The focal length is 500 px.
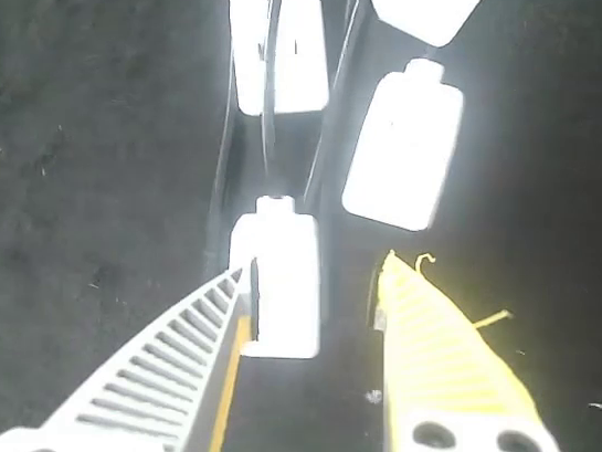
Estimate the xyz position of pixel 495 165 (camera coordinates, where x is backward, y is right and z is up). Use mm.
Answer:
(-182, 71, 22)

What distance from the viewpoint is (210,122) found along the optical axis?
0.628ft

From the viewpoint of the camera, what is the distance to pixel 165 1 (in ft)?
0.621

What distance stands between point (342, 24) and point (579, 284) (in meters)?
0.127

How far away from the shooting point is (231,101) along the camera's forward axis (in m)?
0.187

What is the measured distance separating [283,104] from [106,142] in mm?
76

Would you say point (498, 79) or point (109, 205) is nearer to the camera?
point (498, 79)

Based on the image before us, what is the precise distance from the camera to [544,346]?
0.190 meters

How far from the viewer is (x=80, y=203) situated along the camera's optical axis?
20.1 cm

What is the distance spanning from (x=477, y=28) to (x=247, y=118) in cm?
8.9

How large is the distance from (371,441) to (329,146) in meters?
0.117

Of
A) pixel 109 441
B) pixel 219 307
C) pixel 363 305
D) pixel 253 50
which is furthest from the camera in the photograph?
pixel 363 305

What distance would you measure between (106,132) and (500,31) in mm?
152

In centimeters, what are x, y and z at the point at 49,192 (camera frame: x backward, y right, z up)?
(-20.1, -10.0, 1.3)

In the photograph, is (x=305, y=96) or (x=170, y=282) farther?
(x=170, y=282)

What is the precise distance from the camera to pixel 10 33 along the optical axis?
0.194 m

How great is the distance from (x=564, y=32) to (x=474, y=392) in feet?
0.479

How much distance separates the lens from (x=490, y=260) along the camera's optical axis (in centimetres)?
18.7

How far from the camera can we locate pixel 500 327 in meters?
0.190

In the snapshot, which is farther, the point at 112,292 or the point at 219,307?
the point at 112,292

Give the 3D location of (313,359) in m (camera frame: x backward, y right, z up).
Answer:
(-0.199, 0.005, -0.052)

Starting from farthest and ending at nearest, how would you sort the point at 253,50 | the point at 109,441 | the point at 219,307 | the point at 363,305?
the point at 363,305
the point at 253,50
the point at 219,307
the point at 109,441

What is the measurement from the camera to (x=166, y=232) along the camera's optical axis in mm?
199
